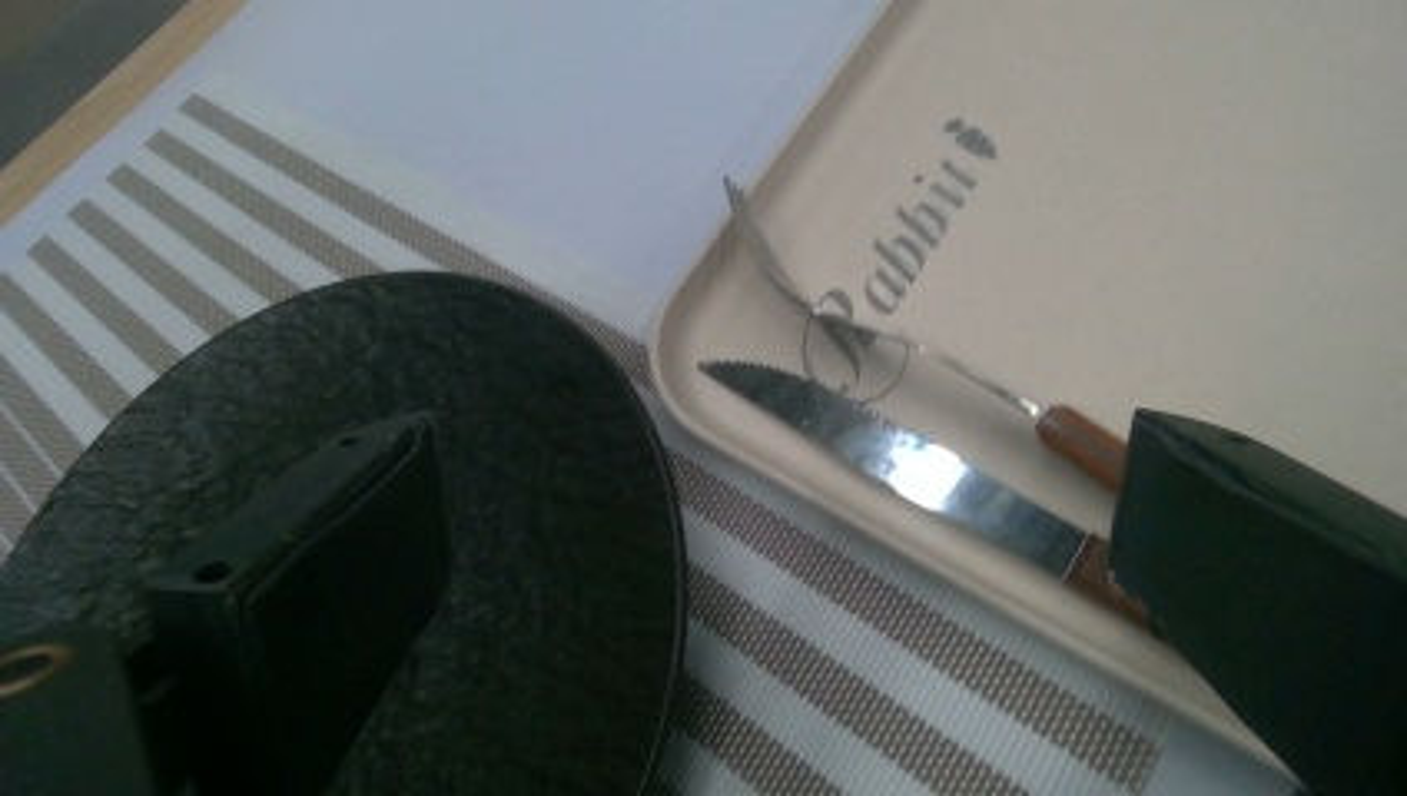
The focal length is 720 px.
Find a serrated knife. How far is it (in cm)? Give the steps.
Position in the image: (897, 456)
Edge pixels: (918, 506), (948, 450)
Apparent size = sqrt((948 - 918)^2 + (506 - 450)^2) = 64 px
Actual size ≈ 1.6 cm
Distance = focal length * actual size / apparent size = 720 * 1.6 / 64 = 18.0 cm
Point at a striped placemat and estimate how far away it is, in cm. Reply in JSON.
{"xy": [867, 688], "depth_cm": 16.7}
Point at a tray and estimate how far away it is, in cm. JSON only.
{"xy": [1083, 187], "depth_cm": 20.8}
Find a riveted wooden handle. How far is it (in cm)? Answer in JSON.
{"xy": [1073, 436], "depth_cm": 17.2}
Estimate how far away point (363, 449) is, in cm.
8.1
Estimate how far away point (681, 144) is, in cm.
25.7
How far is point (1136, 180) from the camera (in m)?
0.204
